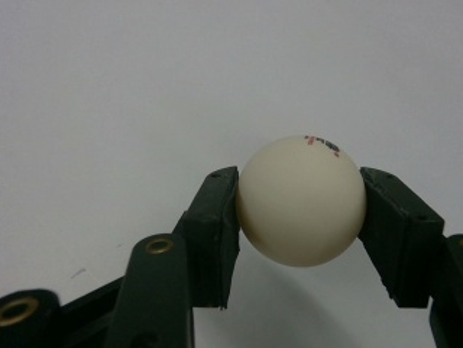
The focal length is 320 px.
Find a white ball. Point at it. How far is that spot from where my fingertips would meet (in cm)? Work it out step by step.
Where the fingertips would meet: pixel (297, 192), depth ≈ 11.2 cm
White ball: pixel (301, 199), depth ≈ 7.7 cm
Forward = object depth - fingertip depth = 7.7 - 11.2 = -3.5 cm
Right of the fingertips ≈ -0.2 cm
Down from the fingertips ≈ 0.0 cm
Distance = sqrt(forward^2 + right^2 + down^2) = sqrt((-3.5)^2 + (-0.2)^2 + 0.0^2) = 3.5 cm
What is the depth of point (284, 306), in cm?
13.9
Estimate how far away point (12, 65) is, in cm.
18.2
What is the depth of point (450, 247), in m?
0.067
